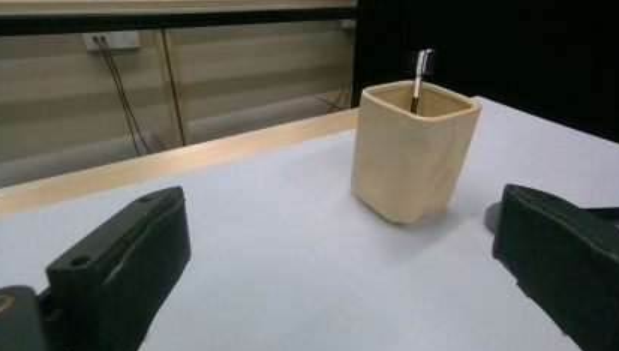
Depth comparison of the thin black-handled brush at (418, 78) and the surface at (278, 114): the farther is the surface at (278, 114).
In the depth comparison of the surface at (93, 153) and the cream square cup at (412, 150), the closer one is the cream square cup at (412, 150).
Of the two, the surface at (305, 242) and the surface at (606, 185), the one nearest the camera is the surface at (305, 242).
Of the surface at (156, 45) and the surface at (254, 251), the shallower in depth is the surface at (254, 251).
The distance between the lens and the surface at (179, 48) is 130.7cm.
